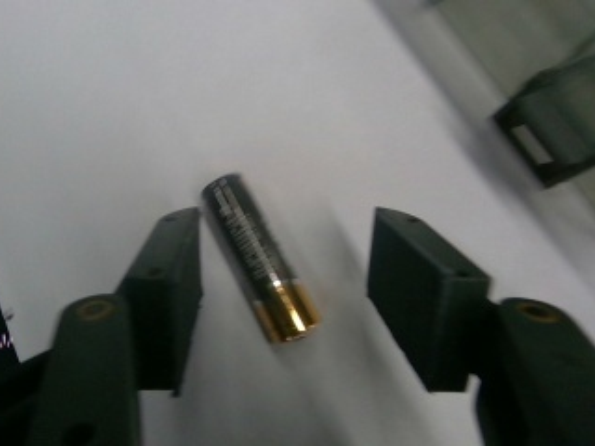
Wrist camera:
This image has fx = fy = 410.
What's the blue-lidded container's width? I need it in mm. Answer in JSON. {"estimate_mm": null}
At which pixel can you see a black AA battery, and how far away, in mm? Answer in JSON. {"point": [259, 255], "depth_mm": 111}
